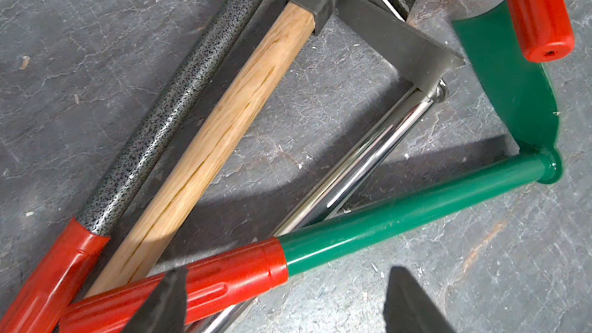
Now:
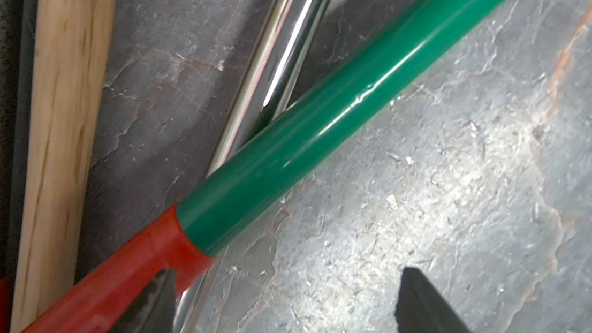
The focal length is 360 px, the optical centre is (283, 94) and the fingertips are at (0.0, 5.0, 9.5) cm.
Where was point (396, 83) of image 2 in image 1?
[404, 226]
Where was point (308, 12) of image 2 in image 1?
[368, 164]
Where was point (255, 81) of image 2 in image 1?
[328, 188]
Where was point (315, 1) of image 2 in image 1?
[373, 161]
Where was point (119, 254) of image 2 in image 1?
[240, 252]
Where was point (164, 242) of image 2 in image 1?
[272, 256]
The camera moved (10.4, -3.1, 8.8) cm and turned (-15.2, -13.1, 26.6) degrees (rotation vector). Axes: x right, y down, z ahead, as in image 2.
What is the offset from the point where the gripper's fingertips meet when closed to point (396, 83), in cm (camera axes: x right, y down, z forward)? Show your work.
Match in image 1: (404, 226)
Lens distortion: small
Corrected for the turn = (404, 226) rotated by (15.2, 13.1, -26.6) degrees = (525, 46)
Parallax in x = 525 - 396 = 129 px
Pixels from centre = 525 - 283 = 242 px
Depth = (focal length * move right - pixels from centre * move ahead) / parallax = (360 * 10.4 - 242 * 8.8) / 129 = (3744 - 2129.6) / 129 = 1614.4 / 129 = 12.5 cm
Right of the camera = (x - centre x) * depth / focal length = (396 - 283) * 12.5 / 360 = 3.9 cm
Down from the camera = (y - centre y) * depth / focal length = (83 - 94) * 12.5 / 360 = -0.4 cm
Offset = (right, down, depth) - fingertips = (3.9, -0.4, 12.5) - (0.0, 5.0, 9.5) = (3.9, -5.4, 3.0) cm
Between the fingers? no
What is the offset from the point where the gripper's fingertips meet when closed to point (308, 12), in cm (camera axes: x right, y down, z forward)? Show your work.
Match in image 1: (368, 164)
Lens distortion: small
Corrected for the turn = (368, 164) rotated by (15.2, 13.1, -26.6) degrees = (461, 3)
Parallax in x = 461 - 308 = 153 px
Pixels from centre = 461 - 283 = 178 px
Depth = (focal length * move right - pixels from centre * move ahead) / parallax = (360 * 10.4 - 178 * 8.8) / 153 = (3744 - 1566.4) / 153 = 2177.6 / 153 = 14.2 cm
Right of the camera = (x - centre x) * depth / focal length = (308 - 283) * 14.2 / 360 = 1.0 cm
Down from the camera = (y - centre y) * depth / focal length = (12 - 94) * 14.2 / 360 = -3.2 cm
Offset = (right, down, depth) - fingertips = (1.0, -3.2, 14.2) - (0.0, 5.0, 9.5) = (1.0, -8.2, 4.7) cm
Between the fingers? no
